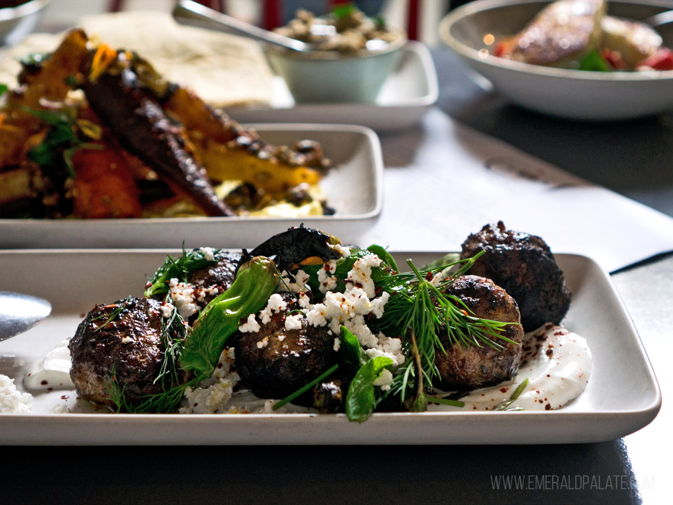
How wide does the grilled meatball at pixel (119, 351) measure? Approximately 5 cm
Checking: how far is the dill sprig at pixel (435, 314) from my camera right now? Approximately 38 cm
